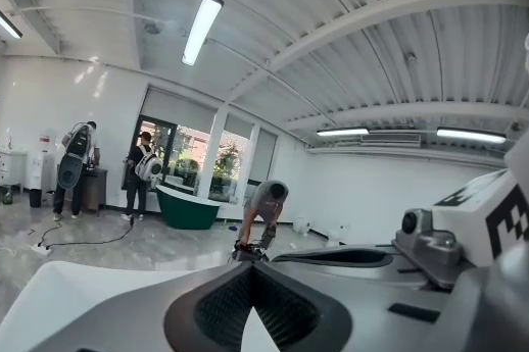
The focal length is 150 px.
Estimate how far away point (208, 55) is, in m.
1.882
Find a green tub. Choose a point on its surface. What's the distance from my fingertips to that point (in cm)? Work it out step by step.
Where the fingertips would meet: at (260, 259), depth ≈ 11.0 cm
Green tub: at (183, 211), depth ≈ 252.5 cm
Forward = object depth - fingertip depth = 252.5 - 11.0 = 241.5 cm
Right of the fingertips ≈ -116.3 cm
Down from the fingertips ≈ 34.5 cm
Distance = √(forward² + right² + down²) = √(241.5² + (-116.3)² + 34.5²) = 270.3 cm
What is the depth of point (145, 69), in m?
2.085
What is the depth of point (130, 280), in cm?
59.9
